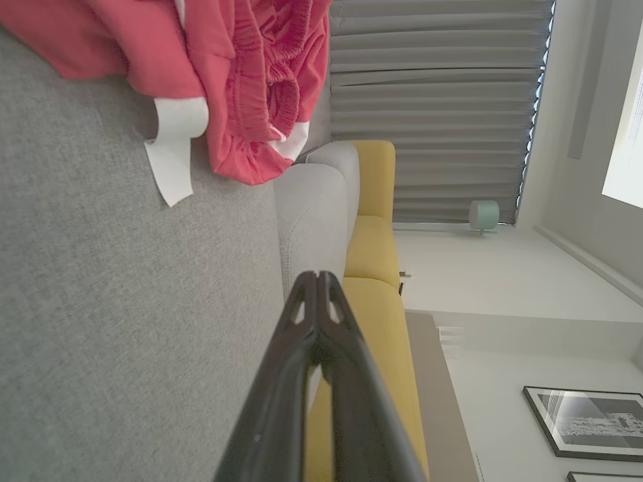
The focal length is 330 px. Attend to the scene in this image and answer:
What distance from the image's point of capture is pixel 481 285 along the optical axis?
234.7 centimetres

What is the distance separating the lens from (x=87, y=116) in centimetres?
12.2

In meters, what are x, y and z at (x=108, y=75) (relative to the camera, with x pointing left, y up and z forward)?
(0.086, 0.067, 0.130)

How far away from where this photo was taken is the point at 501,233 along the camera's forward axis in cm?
346.4

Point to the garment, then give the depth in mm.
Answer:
[234, 74], 173 mm

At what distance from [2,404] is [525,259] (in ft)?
10.74

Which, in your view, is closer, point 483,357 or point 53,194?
point 53,194

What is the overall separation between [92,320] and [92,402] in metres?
0.03

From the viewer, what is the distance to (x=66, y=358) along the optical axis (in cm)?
11.4

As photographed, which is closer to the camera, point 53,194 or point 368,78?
point 53,194

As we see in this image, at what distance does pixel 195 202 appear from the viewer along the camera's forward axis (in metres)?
0.19

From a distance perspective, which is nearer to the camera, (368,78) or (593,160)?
(593,160)

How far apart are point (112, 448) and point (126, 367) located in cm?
3.5

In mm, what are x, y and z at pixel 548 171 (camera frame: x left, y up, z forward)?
(-2365, 730, 3437)

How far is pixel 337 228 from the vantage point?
1.14 metres

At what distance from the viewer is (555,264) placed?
2.68 meters

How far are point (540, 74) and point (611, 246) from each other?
1787 millimetres

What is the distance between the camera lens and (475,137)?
11.345ft
